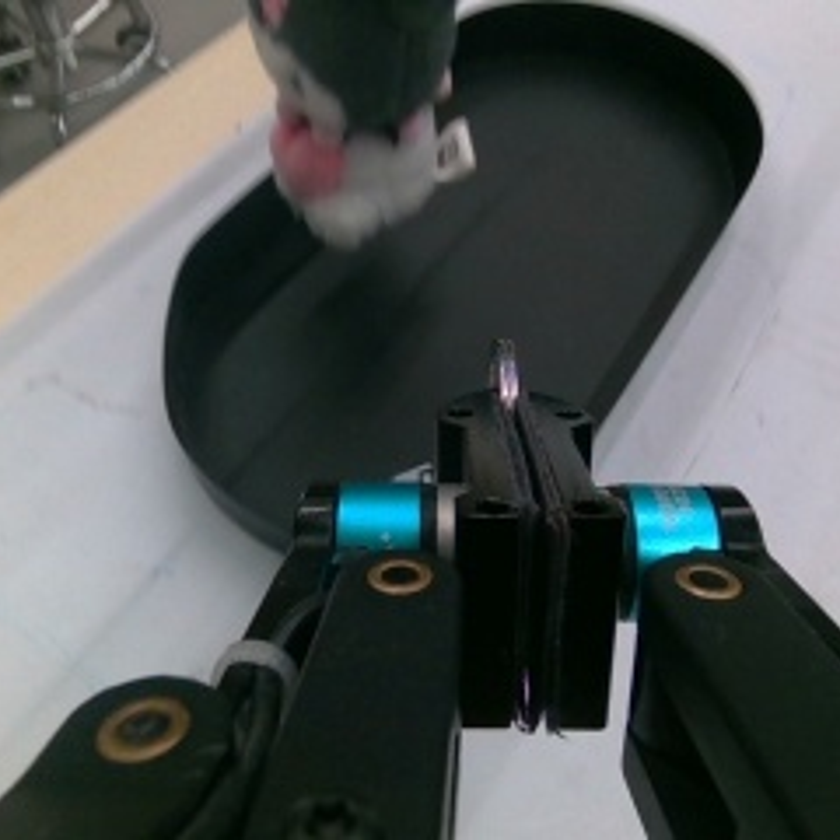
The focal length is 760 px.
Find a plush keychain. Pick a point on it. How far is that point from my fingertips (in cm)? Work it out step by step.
Where the fingertips would meet: at (499, 470), depth ≈ 11.4 cm
Plush keychain: at (355, 54), depth ≈ 20.8 cm
Ahead = object depth - fingertip depth = 20.8 - 11.4 = 9.4 cm
Right of the fingertips ≈ -3.1 cm
Down from the fingertips ≈ -10.8 cm
Distance = √(ahead² + right² + down²) = √(9.4² + (-3.1)² + (-10.8)²) = 14.6 cm
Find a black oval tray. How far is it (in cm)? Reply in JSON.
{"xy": [327, 341], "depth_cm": 28.6}
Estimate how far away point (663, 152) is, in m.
0.350
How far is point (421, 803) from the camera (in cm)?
4.8
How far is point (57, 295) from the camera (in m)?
0.290
